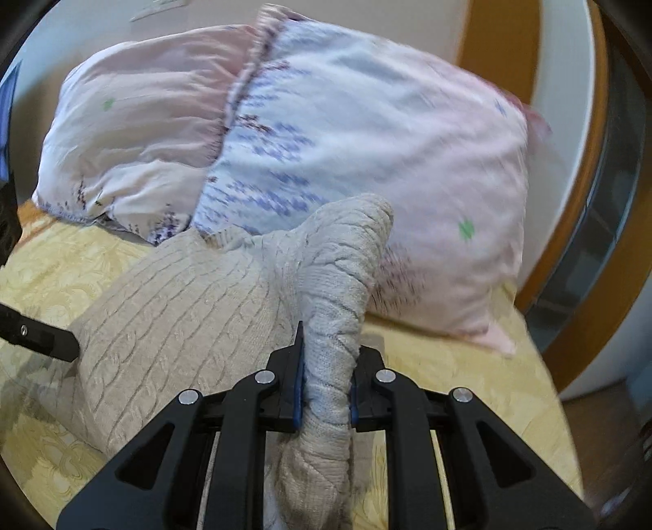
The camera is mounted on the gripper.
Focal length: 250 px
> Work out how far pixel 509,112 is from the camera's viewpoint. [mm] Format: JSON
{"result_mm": 234}
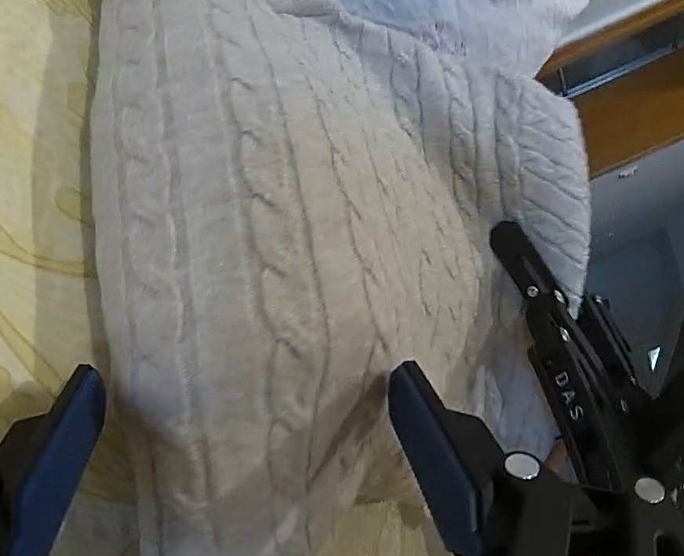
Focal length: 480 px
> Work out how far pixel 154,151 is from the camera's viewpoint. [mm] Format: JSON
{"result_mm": 121}
